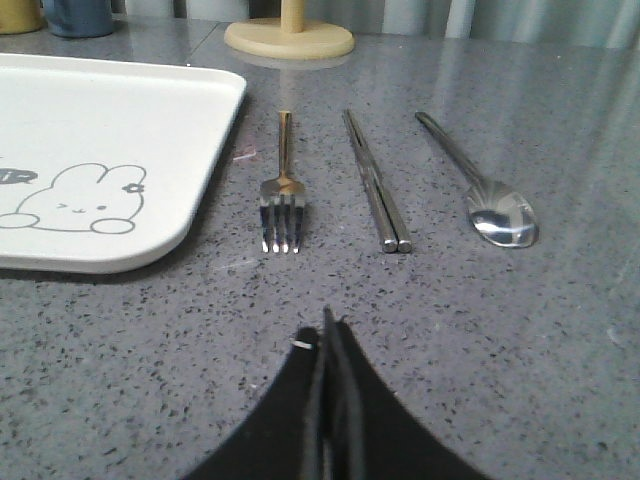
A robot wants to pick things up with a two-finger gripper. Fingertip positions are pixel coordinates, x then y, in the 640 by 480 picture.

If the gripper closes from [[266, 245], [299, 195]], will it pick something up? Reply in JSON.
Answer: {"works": false, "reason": "slips"}

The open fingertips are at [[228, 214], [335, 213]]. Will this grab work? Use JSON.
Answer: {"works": true}

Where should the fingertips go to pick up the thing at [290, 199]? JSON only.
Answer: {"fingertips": [[238, 215], [326, 214]]}

